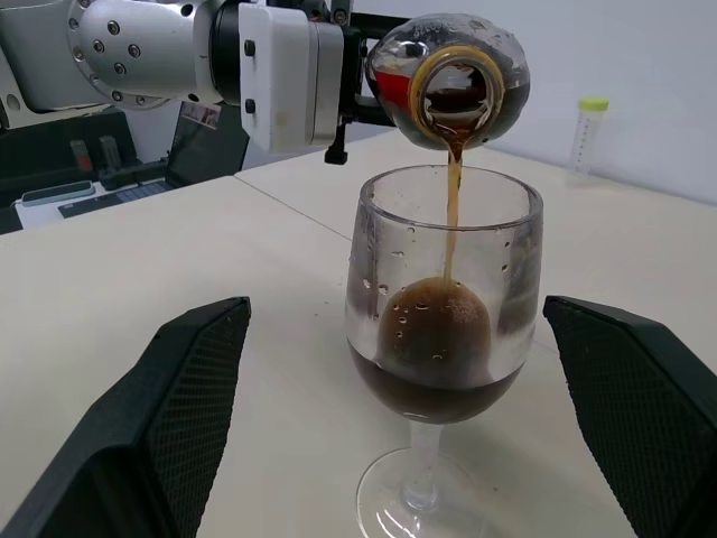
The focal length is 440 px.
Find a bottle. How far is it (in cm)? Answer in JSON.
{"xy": [444, 66], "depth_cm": 13.9}
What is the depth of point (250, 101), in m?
0.167
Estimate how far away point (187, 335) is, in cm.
7.3
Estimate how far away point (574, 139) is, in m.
0.578
